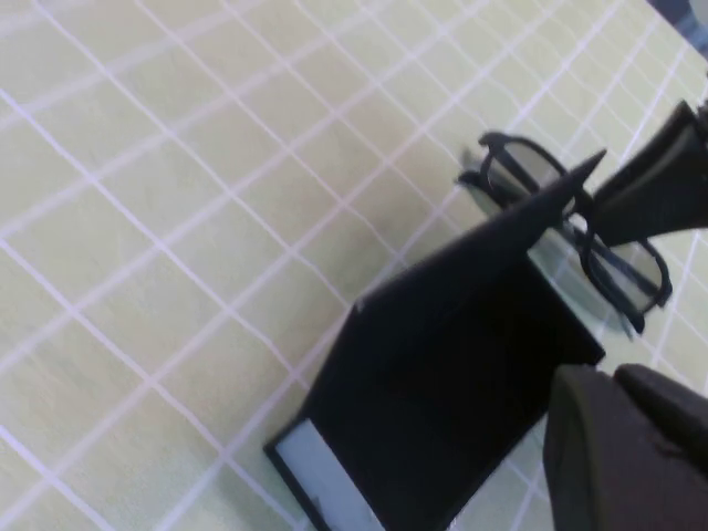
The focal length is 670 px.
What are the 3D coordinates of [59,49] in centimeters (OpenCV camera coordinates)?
(-13.2, -10.5, 30.8)

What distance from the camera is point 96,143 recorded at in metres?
0.295

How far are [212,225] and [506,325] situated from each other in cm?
15.3

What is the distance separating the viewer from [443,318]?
1.002ft

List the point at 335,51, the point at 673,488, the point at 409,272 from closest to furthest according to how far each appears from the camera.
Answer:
the point at 673,488
the point at 409,272
the point at 335,51

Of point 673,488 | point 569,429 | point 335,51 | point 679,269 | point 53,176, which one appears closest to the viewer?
point 673,488

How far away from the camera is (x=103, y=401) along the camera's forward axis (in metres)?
0.247

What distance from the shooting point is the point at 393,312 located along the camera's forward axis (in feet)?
0.730

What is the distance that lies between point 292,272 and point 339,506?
0.110 metres

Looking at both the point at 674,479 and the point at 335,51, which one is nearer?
the point at 674,479

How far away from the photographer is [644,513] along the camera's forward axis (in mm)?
72

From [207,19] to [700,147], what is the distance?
259mm

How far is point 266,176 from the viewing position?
33.3cm

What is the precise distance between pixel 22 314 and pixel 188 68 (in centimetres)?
15.8

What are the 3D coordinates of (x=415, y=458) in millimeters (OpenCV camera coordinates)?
(28, 77, 290)

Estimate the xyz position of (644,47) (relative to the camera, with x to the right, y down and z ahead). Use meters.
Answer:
(0.275, -0.218, 0.633)

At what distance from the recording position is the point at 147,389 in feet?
0.838

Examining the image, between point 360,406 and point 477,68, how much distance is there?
0.953ft

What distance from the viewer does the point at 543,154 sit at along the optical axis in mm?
449

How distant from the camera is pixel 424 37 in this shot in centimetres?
46.1

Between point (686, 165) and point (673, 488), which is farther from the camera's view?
point (686, 165)

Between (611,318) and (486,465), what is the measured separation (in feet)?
0.512

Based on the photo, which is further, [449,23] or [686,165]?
[449,23]
